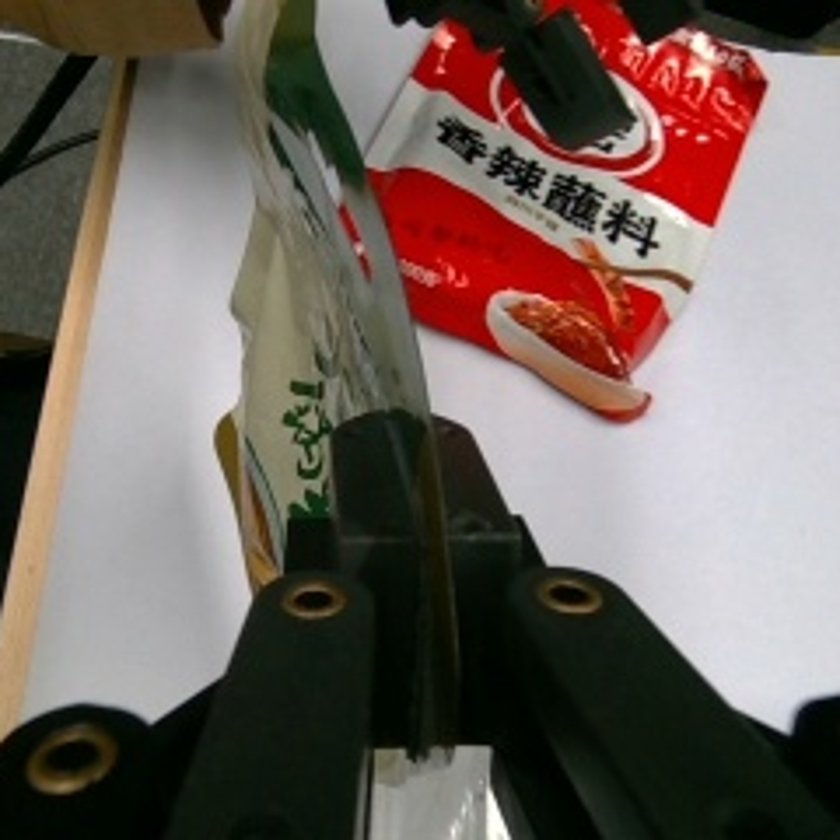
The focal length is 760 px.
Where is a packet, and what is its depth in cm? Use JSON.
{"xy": [551, 236], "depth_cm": 32.3}
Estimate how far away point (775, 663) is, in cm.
27.9
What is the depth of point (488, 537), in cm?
7.7
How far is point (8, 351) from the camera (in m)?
0.43
